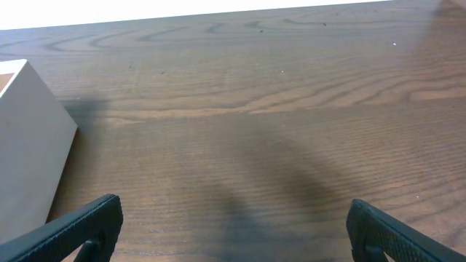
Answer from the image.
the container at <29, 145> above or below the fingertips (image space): above
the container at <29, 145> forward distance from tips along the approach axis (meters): 0.113
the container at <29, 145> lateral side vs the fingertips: left
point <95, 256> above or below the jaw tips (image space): below
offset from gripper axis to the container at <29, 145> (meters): 0.183 to the left; 0.030 down
